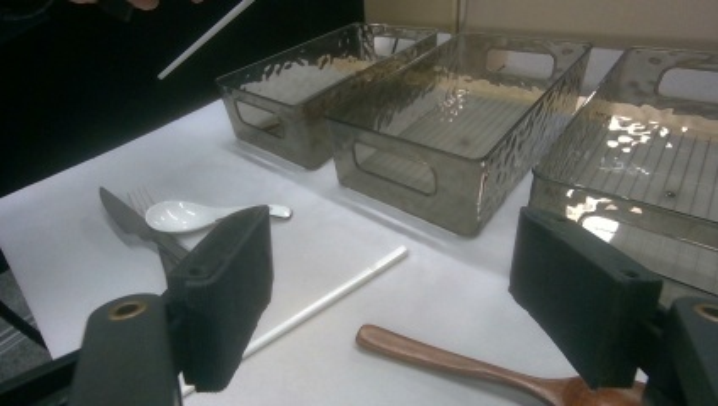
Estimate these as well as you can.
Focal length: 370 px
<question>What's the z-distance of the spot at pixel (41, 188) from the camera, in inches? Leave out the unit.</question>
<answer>17.3</answer>
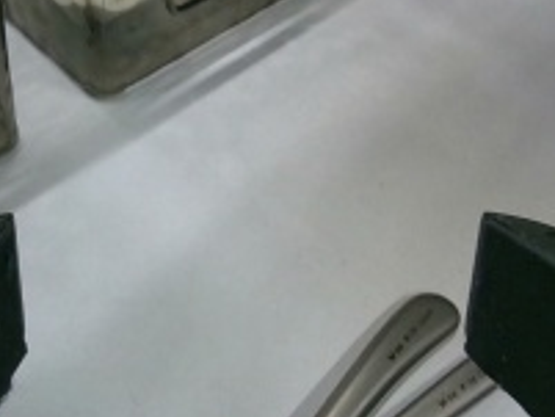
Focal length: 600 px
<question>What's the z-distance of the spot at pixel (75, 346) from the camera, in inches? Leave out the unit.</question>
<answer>7.4</answer>
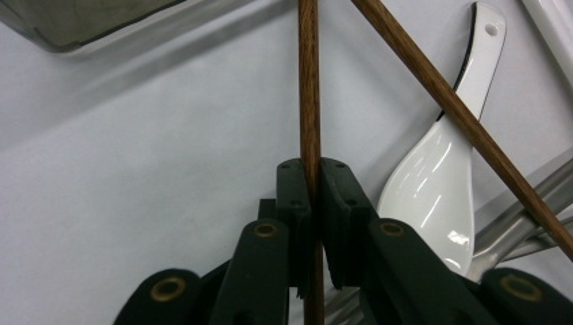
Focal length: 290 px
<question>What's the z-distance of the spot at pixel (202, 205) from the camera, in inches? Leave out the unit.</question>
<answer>4.8</answer>
